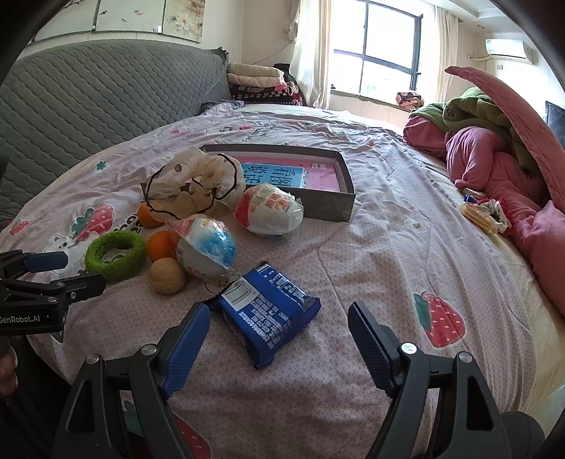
Taking depth into account, point 353,159 and point 145,359 are 529 millimeters apart.
Point 261,270 lies at roughly 163 millimeters from the camera.
Point 115,295 appears at a camera distance of 154 millimeters.
The picture puts point 145,359 at a depth of 61 millimeters.
The vector from point 115,295 to point 124,323 has a length of 36 millimeters.
Point 236,167 sits 202 millimeters from the camera.
How much farther point 387,255 is than point 124,323 from the camera: 57 millimeters.
In camera coordinates, point 353,159 has a depth of 469 millimeters.
